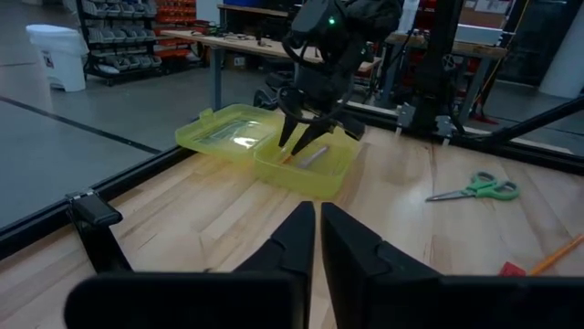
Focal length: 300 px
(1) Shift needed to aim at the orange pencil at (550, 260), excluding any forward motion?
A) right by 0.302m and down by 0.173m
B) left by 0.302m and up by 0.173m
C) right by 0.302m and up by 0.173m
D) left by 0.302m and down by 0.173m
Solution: A)
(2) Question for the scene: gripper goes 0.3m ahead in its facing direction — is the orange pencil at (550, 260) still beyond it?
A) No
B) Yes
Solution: A)
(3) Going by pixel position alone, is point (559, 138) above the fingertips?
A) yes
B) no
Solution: A)
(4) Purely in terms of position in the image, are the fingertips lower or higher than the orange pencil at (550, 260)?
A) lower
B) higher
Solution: B)
